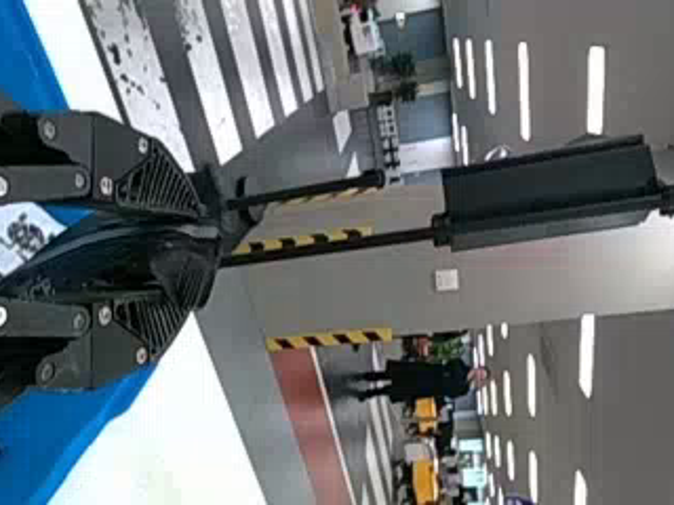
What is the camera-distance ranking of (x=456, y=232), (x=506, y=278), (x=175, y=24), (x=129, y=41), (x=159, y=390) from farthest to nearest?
(x=506, y=278), (x=175, y=24), (x=129, y=41), (x=456, y=232), (x=159, y=390)

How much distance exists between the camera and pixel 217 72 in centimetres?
268.0

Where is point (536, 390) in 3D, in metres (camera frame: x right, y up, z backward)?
(3.128, -2.172, -7.103)

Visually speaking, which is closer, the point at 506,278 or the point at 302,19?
the point at 506,278

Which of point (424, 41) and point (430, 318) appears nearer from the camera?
point (430, 318)

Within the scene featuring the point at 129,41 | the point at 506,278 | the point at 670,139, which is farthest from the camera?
the point at 670,139

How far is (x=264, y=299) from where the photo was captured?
2738 mm

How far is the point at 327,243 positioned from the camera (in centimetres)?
171.3

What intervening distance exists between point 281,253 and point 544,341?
5830mm

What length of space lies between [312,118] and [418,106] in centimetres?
730.7

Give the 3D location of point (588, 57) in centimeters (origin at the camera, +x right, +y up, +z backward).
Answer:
(221.8, 172.0, -395.3)

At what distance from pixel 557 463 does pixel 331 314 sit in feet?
18.463

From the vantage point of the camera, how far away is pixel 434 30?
36.288 ft

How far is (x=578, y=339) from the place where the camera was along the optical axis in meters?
5.224

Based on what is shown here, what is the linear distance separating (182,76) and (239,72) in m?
0.815

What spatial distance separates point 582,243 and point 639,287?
0.425m

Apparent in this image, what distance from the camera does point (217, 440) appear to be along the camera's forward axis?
0.630m

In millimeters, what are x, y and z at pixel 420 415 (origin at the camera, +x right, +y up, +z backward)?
(1698, -3334, -9269)

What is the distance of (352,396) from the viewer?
5337mm

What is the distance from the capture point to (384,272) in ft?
8.453

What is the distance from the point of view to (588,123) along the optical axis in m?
4.068

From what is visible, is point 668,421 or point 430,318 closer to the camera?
point 430,318

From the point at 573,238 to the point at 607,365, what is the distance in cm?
273.0
